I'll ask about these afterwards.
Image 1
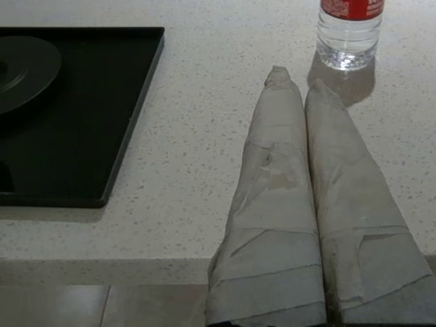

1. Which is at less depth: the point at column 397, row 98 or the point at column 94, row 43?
point at column 397, row 98
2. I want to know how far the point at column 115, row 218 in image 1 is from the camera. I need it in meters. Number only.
0.358
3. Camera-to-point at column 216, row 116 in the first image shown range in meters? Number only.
0.422
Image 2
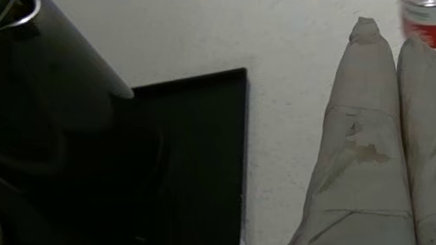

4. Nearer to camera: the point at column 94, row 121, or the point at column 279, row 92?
point at column 94, row 121
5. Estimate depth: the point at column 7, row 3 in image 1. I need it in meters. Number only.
0.599
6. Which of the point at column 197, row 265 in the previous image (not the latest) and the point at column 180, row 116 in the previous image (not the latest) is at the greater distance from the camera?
point at column 180, row 116 in the previous image (not the latest)
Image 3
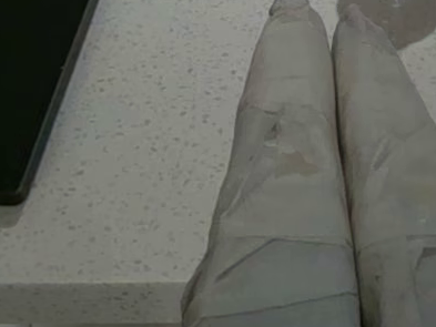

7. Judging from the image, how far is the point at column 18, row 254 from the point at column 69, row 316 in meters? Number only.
0.038
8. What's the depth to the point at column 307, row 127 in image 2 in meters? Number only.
0.534
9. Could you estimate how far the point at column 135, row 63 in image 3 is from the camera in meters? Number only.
0.426
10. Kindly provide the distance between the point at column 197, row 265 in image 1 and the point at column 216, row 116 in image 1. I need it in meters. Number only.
0.146
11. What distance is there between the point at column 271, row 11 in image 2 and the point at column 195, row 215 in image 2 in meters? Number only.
0.257
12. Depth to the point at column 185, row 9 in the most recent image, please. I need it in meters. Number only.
0.456
